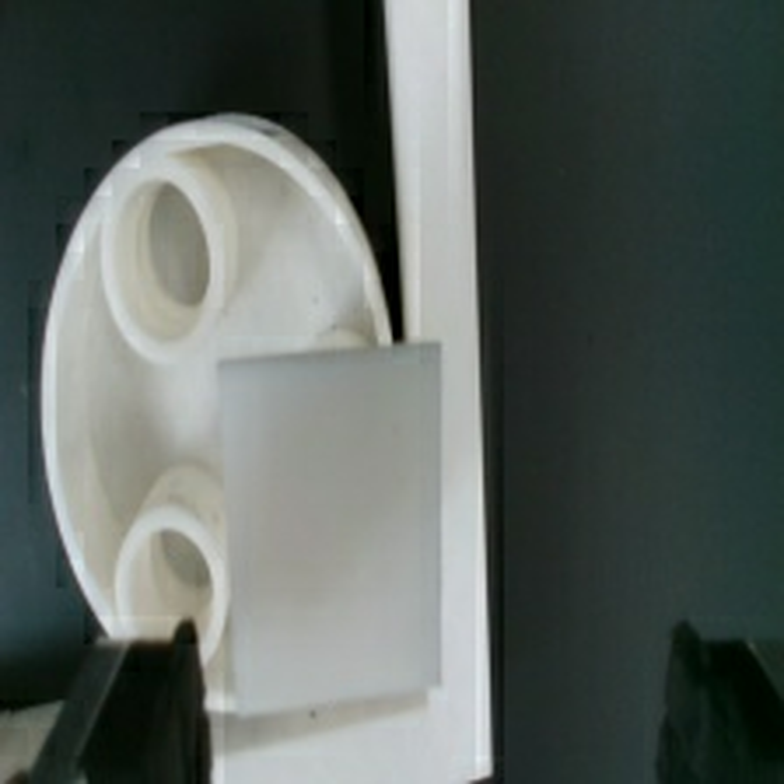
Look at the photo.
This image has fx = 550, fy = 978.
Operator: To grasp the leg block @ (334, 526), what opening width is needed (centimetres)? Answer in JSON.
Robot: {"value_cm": 3.4}
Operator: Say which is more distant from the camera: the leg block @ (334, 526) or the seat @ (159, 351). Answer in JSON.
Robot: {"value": "seat"}
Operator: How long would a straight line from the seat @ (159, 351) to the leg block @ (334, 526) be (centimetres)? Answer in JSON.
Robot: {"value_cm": 8.7}
